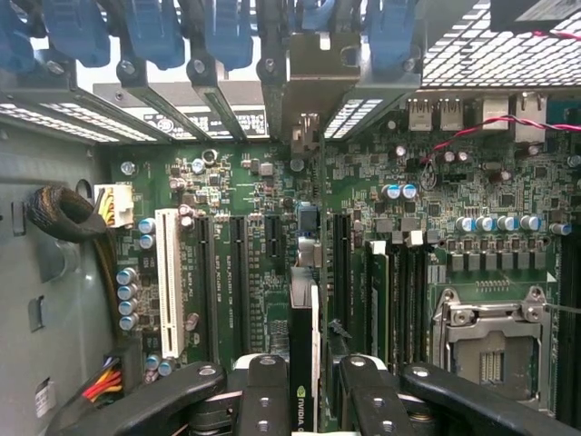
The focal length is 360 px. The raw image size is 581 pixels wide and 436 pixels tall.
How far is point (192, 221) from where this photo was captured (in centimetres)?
20.7

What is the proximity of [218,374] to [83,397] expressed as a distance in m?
0.12

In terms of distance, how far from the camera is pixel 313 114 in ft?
0.45

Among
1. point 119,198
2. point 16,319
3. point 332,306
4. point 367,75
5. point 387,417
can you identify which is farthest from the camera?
point 332,306

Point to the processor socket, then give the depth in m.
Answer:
[490, 350], 0.222 m

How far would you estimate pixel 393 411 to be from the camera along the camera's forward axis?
0.08 metres

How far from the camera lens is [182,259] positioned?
21.3 cm

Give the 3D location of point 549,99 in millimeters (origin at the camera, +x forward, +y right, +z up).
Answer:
(193, 142, 67)

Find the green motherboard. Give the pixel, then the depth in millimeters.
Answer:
(244,190), 214 millimeters

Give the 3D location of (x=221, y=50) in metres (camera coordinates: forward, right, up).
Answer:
(0.092, -0.018, 0.045)

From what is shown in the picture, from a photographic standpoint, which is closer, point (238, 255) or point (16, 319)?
point (16, 319)

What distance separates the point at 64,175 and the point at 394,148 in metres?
0.18

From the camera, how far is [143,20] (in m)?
0.09

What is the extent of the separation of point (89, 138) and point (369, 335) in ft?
0.63

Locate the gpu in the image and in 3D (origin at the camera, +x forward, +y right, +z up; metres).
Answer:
(305, 362), at (0.127, 0.006, -0.050)

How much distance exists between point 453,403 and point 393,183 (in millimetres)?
147

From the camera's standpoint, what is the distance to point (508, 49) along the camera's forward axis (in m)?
0.13

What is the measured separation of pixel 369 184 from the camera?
21.5cm

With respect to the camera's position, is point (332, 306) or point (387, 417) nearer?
point (387, 417)

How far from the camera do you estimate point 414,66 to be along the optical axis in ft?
0.34
